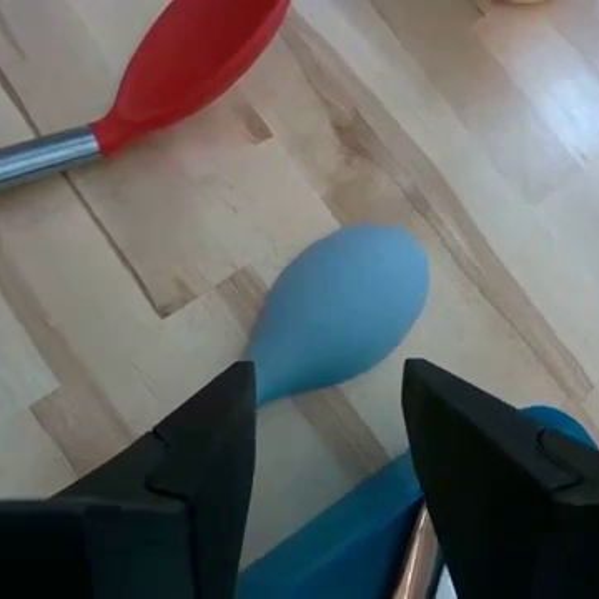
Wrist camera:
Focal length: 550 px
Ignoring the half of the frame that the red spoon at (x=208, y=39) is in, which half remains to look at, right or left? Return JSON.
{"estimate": "right"}
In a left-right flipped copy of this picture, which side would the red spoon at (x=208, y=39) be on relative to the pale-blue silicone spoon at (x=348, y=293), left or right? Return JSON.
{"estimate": "right"}
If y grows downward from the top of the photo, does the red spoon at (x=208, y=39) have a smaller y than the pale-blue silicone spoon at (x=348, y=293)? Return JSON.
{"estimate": "yes"}
